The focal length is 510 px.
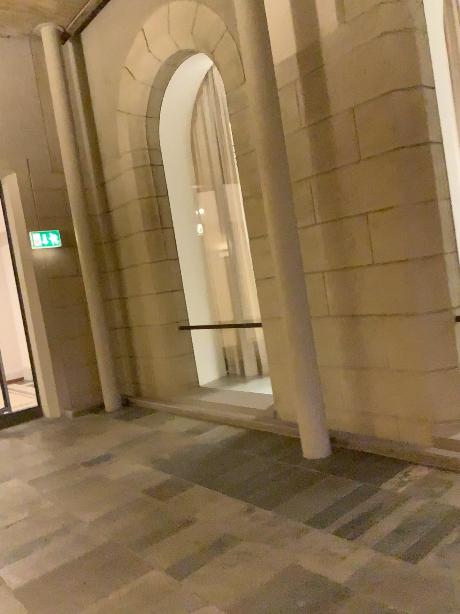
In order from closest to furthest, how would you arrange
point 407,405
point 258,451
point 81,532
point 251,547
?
point 251,547 < point 81,532 < point 407,405 < point 258,451

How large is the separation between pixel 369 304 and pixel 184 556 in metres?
2.24

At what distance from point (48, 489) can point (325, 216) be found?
3098 millimetres

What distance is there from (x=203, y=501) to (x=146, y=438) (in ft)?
5.45

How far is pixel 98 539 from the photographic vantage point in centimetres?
307

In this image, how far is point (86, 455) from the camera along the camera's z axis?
4676 millimetres

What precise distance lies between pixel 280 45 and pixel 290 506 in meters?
3.47

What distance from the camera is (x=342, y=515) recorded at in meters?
2.88

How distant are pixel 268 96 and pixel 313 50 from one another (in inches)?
25.2

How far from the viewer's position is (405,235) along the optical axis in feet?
12.0

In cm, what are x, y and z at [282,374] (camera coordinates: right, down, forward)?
(50, 69, 474)

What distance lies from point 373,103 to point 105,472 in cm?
353

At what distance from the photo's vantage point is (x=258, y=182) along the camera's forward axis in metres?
4.50

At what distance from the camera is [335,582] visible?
2.32 m

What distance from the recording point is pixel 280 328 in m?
4.62

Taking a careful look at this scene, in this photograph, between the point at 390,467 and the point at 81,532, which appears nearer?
the point at 81,532

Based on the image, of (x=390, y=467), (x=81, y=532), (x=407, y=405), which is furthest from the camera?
(x=407, y=405)

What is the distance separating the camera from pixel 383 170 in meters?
3.68

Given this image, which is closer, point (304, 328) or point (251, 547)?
point (251, 547)

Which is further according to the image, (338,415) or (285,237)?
(338,415)

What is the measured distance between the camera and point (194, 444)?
4539mm

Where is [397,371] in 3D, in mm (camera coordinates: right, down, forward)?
(1272, 538, 3848)

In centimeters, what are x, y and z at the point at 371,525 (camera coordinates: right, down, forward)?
(76, 120, 273)
